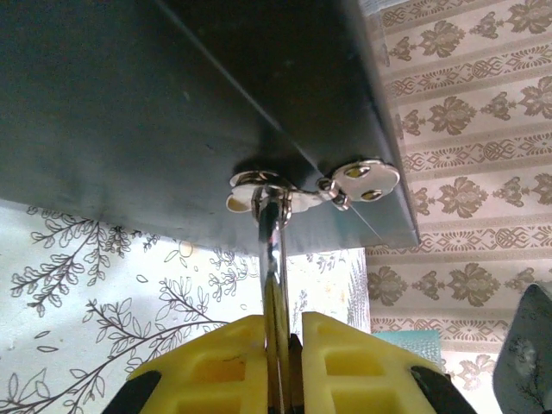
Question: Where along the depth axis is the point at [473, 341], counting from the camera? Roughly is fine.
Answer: Approx. 52 cm

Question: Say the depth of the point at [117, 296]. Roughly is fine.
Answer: Approx. 12 cm

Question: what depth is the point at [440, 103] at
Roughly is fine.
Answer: Approx. 58 cm

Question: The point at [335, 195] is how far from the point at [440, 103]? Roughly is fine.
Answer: Approx. 59 cm

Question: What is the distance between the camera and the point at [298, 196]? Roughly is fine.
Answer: Approx. 8 cm

